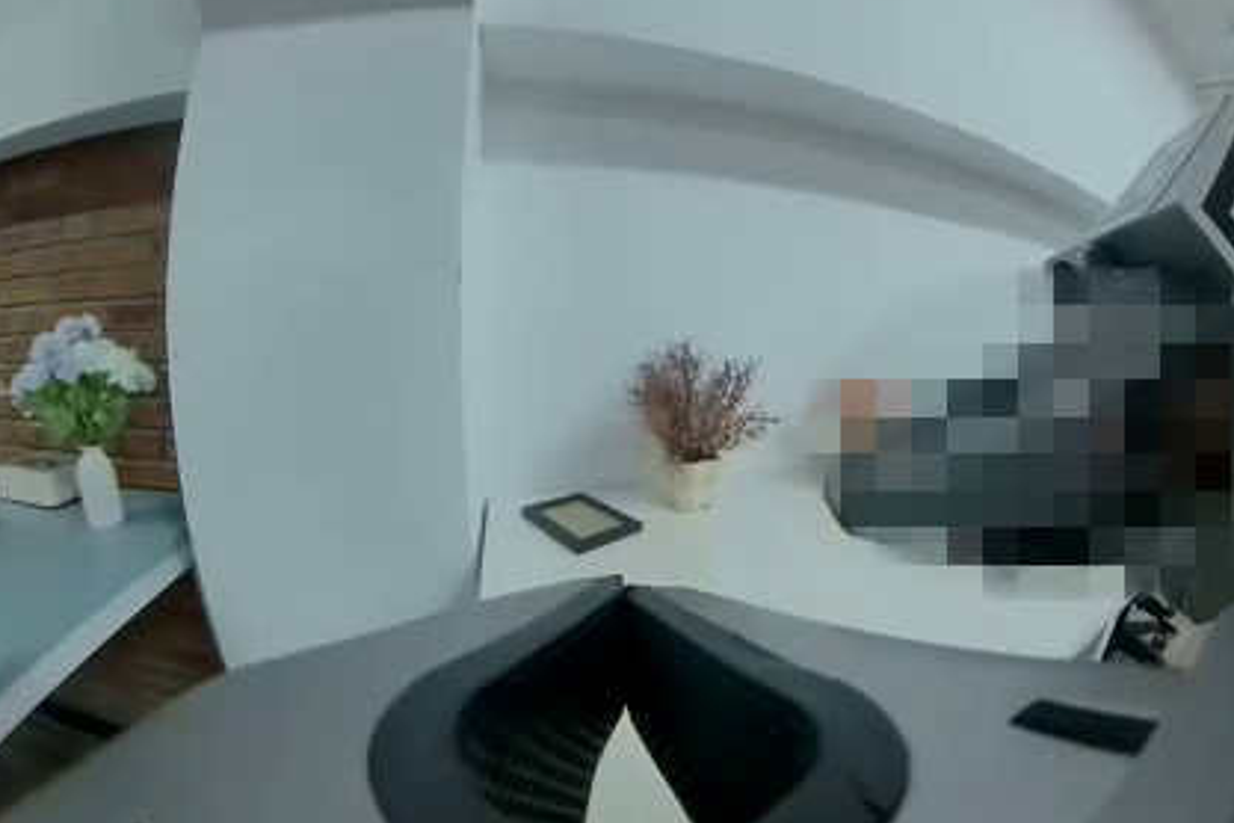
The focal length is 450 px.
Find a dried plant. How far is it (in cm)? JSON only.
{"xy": [696, 410], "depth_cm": 65.5}
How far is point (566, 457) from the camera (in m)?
0.714
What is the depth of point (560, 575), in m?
0.476
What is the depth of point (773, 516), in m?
0.639
